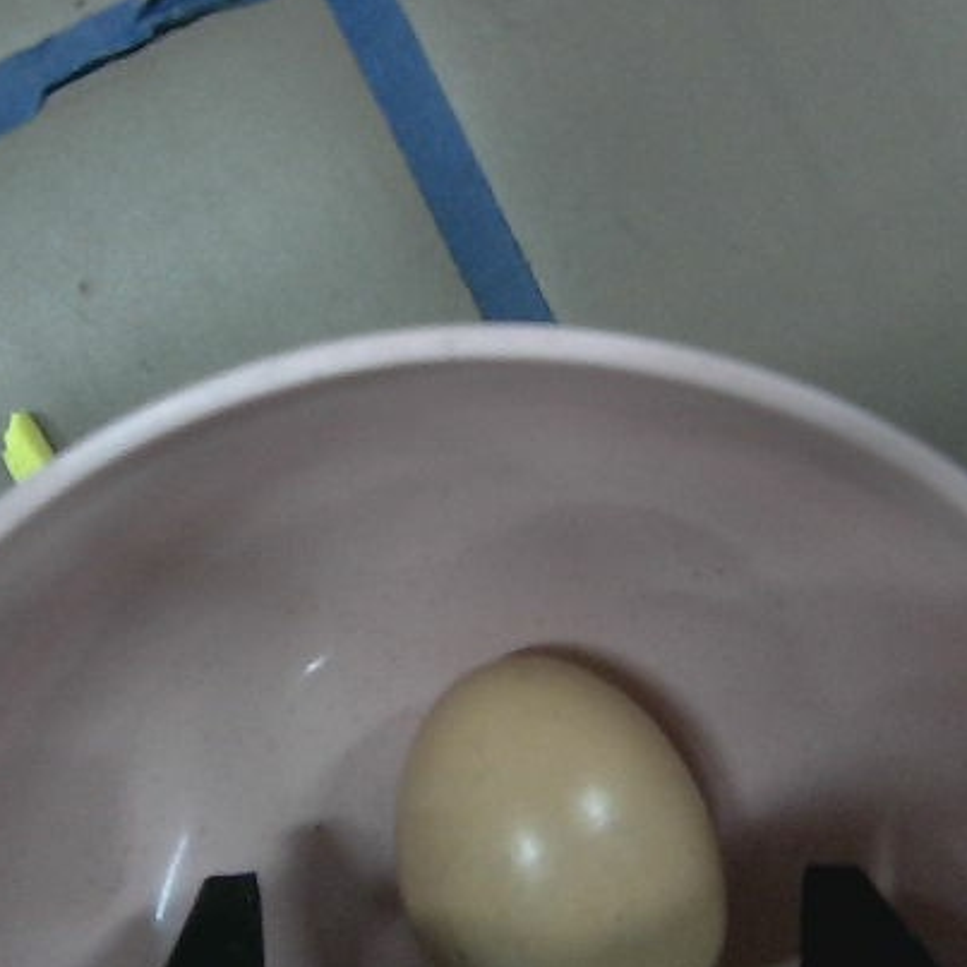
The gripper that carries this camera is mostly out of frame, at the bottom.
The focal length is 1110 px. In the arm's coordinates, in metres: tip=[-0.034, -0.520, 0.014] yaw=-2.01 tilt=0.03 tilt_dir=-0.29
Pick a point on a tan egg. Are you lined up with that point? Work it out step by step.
Tan egg: pixel (560, 891)
Spot straight below the gripper: (526, 920)
Gap right in the image: about 0.003 m
Gap up in the image: about 0.011 m
Image right, in the arm's axes = (cos(yaw), sin(yaw)) = (cos(-2.01), sin(-2.01)) = (-0.425, -0.905)
Image up, in the arm's axes = (-sin(yaw), cos(yaw)) = (0.905, -0.425)
Move = gap right * image right + gap up * image up = 0.003 * (-0.425, -0.905) + 0.011 * (0.905, -0.425) = (0.009, -0.007) m
Goal = tip + move = (-0.034, -0.520) + (0.009, -0.007) = (-0.025, -0.527) m
Distance to move = sqrt(0.009^2 + (-0.007)^2) = 0.011 m
Lined up (within 0.02 m)? 0.011 < 0.02, so yes
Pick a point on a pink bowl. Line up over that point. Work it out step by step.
Pink bowl: pixel (389, 567)
Spot straight below the gripper: (526, 920)
Gap right in the image: about -0.020 m
Gap up in the image: about 0.051 m
Image right, in the arm's axes = (cos(yaw), sin(yaw)) = (cos(-2.01), sin(-2.01)) = (-0.425, -0.905)
Image up, in the arm's axes = (-sin(yaw), cos(yaw)) = (0.905, -0.425)
Move = gap right * image right + gap up * image up = -0.020 * (-0.425, -0.905) + 0.051 * (0.905, -0.425) = (0.055, -0.004) m
Goal = tip + move = (-0.034, -0.520) + (0.055, -0.004) = (0.021, -0.524) m
Distance to move = sqrt(0.055^2 + (-0.004)^2) = 0.055 m
Lined up before moving (within 0.02 m)? 0.055 >= 0.02, so no
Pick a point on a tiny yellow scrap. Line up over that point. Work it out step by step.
Tiny yellow scrap: pixel (22, 445)
Spot straight below the gripper: (526, 920)
Gap right in the image: about -0.077 m
Gap up in the image: about 0.069 m
Image right, in the arm's axes = (cos(yaw), sin(yaw)) = (cos(-2.01), sin(-2.01)) = (-0.425, -0.905)
Image up, in the arm's axes = (-sin(yaw), cos(yaw)) = (0.905, -0.425)
Move = gap right * image right + gap up * image up = -0.077 * (-0.425, -0.905) + 0.069 * (0.905, -0.425) = (0.095, 0.040) m
Goal = tip + move = (-0.034, -0.520) + (0.095, 0.040) = (0.061, -0.480) m
Distance to move = sqrt(0.095^2 + 0.040^2) = 0.103 m
Lined up before moving (within 0.02 m)? 0.103 >= 0.02, so no
